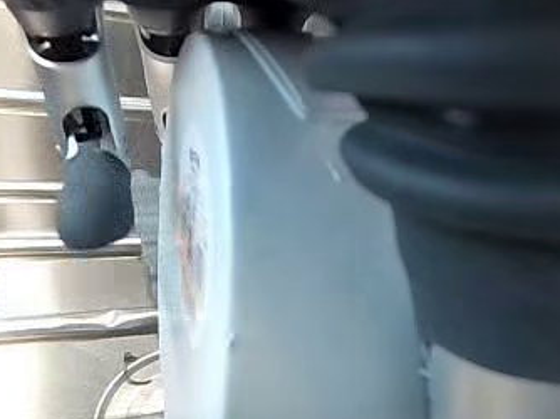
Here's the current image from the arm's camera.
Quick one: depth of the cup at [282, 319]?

7.4 cm

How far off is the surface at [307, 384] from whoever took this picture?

7.6 cm

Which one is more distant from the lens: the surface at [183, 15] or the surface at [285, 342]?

the surface at [183, 15]

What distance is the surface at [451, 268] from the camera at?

6.2 cm

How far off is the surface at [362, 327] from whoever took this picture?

7.6 cm

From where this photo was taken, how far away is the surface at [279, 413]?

7.6 cm

